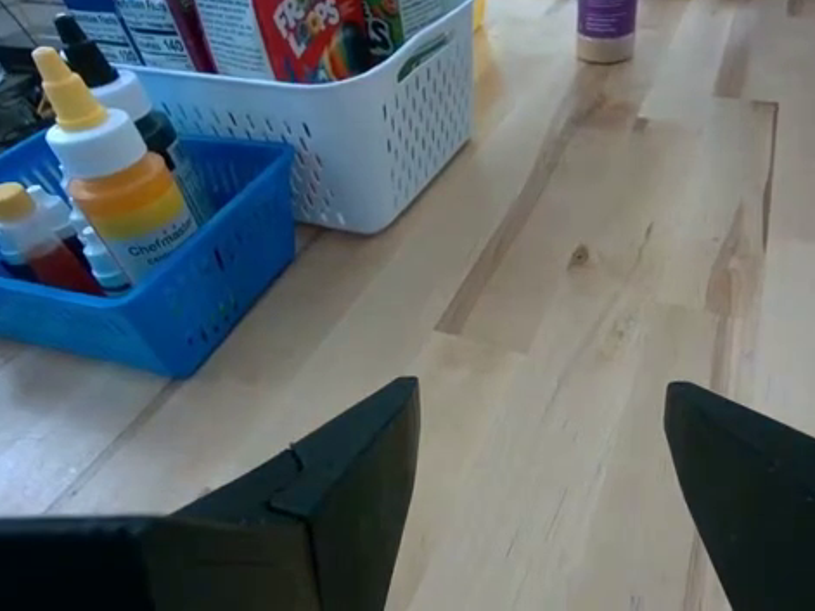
How far is the blue bin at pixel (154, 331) in front of your fingers, counting only the gripper's forward direction? Measure in millimetres.
roughly 95 mm

Right or left: which way to slide the gripper toward the yellow cap at pixel (82, 115)?
left

Question for the scene: gripper goes 60 mm ahead in its facing direction — is the yellow cap at pixel (82, 115) still beyond it?
yes

Which way, and how far, should the hand shift sideways to be centered on the blue bin? Measure in millimetres.
left: 137 mm

From the gripper's perspective, how far above or below its aim is the yellow cap at pixel (82, 115)? Measure in millimetres.
up: 52 mm

